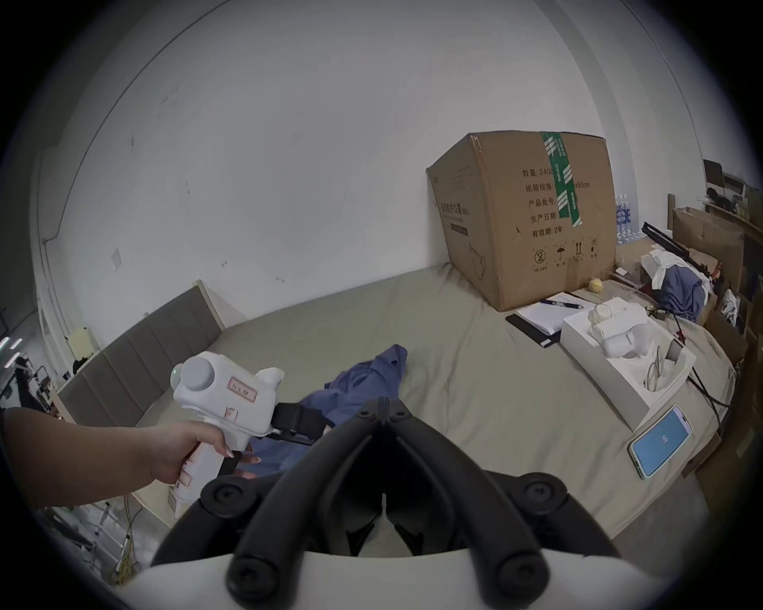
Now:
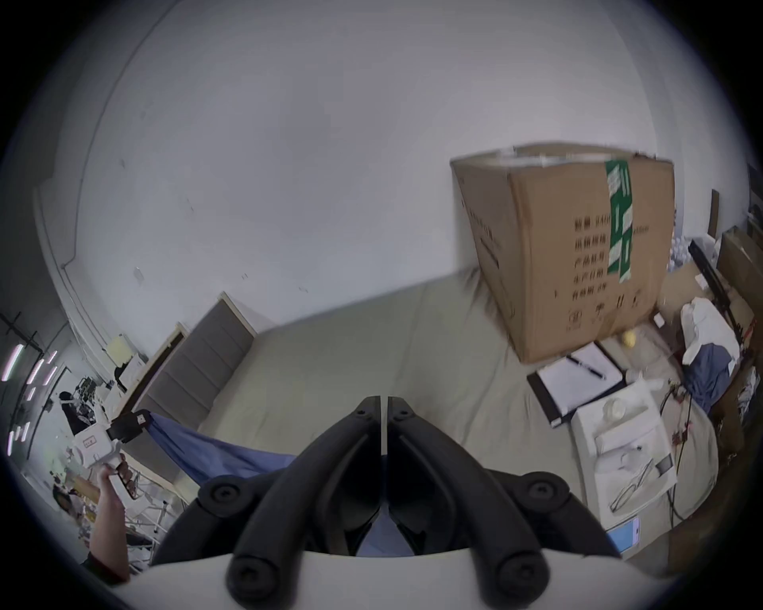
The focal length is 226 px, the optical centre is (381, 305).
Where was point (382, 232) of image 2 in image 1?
[362, 225]
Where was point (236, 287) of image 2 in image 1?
[213, 276]
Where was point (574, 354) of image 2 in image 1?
[546, 299]
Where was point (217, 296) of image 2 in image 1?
[192, 283]
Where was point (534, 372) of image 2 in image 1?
[512, 313]
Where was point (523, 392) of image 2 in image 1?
[504, 328]
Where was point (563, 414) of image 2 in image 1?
[550, 334]
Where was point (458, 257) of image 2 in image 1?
[430, 254]
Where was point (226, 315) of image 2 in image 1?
[198, 303]
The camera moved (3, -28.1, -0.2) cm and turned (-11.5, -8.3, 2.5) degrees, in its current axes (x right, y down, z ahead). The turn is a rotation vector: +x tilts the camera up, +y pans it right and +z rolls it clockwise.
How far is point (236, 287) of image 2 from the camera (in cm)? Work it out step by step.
Match in image 1: (213, 276)
Lens distortion: too large to triangulate
Depth by eye ≈ 128.6 cm
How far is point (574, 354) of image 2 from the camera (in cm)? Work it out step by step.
Match in image 1: (546, 299)
Lens distortion: too large to triangulate
Depth by eye ≈ 47.3 cm
